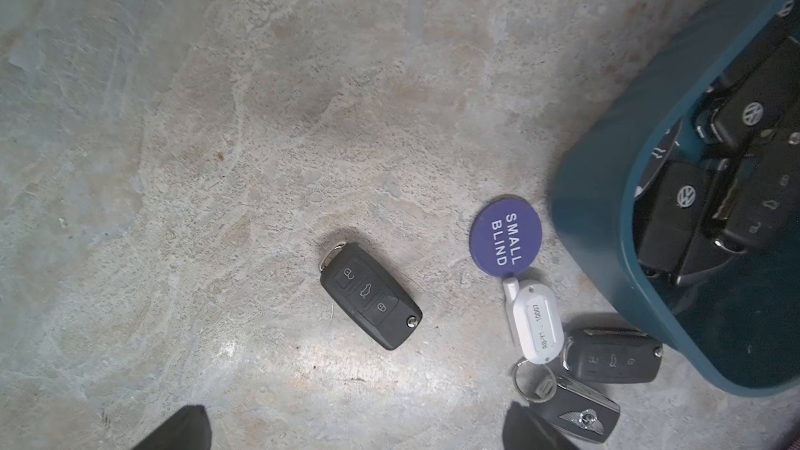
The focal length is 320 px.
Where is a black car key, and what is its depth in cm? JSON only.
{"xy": [358, 282], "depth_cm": 18.2}
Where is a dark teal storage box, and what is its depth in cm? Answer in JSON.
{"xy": [725, 338], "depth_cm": 19.4}
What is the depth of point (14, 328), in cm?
18.0
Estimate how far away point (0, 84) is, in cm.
15.9
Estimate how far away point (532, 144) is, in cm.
19.5
